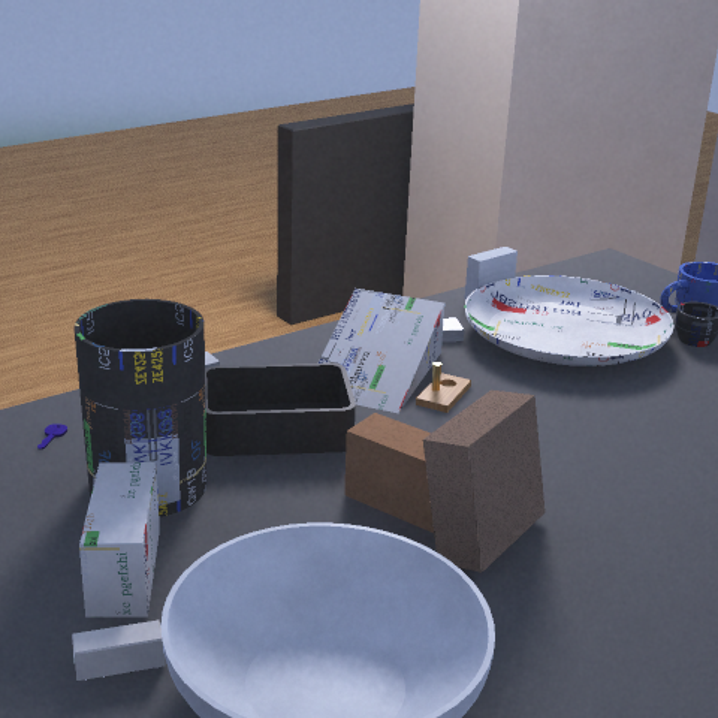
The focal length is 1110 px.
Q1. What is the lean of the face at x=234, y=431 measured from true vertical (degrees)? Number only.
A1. 0

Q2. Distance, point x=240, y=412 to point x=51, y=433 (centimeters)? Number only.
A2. 20.2

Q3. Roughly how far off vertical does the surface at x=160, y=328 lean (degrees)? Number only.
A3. 0

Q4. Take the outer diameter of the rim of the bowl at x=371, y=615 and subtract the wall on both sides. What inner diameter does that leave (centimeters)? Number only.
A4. 22.2

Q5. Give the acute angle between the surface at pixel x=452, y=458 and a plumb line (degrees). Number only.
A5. 0

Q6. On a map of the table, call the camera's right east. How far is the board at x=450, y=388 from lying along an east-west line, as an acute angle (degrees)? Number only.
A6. 64

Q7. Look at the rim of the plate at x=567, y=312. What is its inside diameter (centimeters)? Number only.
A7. 24.2

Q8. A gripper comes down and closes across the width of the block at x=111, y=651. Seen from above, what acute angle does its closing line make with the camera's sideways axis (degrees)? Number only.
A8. 71

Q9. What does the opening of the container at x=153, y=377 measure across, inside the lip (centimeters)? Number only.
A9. 10.5

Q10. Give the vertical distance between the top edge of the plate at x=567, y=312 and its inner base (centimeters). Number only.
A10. 2.5

